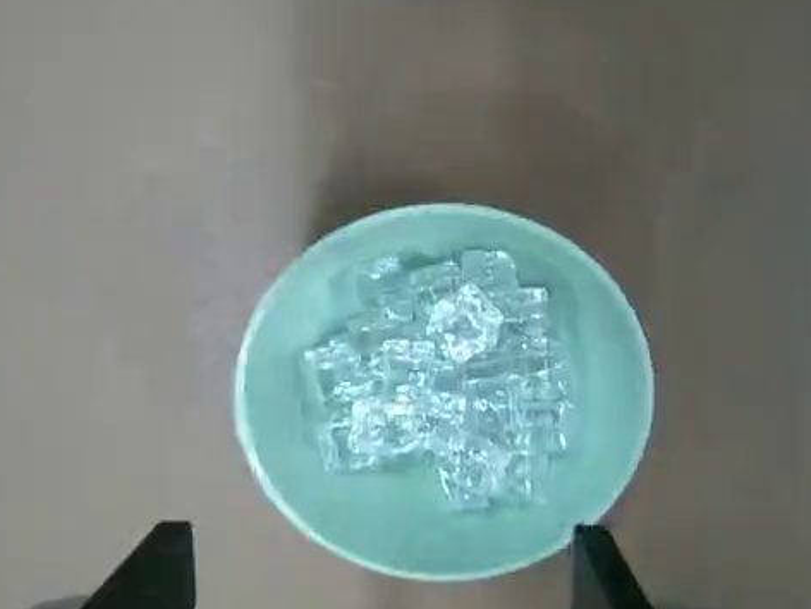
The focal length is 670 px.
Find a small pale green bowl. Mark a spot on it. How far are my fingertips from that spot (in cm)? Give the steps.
Where the fingertips would meet: pixel (387, 535), depth ~ 15.6 cm
Small pale green bowl: pixel (387, 523), depth ~ 25.1 cm
Ahead = object depth - fingertip depth = 25.1 - 15.6 = 9.5 cm
Right of the fingertips ~ -0.5 cm
Down from the fingertips ~ 2.6 cm
Total distance = sqrt(ahead**2 + right**2 + down**2) = sqrt(9.5**2 + (-0.5)**2 + 2.6**2) = 9.9 cm
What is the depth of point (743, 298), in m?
0.256
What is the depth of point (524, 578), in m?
0.297
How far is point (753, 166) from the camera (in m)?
0.240
